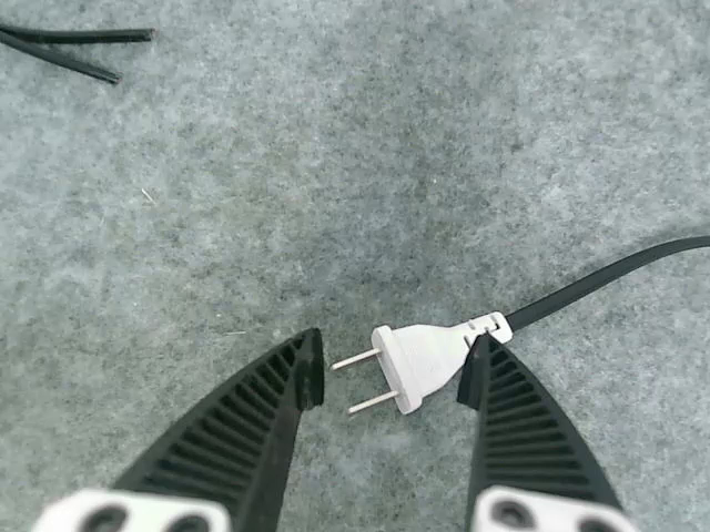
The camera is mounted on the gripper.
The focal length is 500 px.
Taking depth into account, the surface at <117, 392> and the white two-prong plug at pixel <416, 364> are 9.0 cm apart.
In this image, the depth of the surface at <334, 85> is roughly 17.0 cm.
The Euclidean distance from the surface at <310, 426> to the surface at <307, 432> measures 0.2 cm.
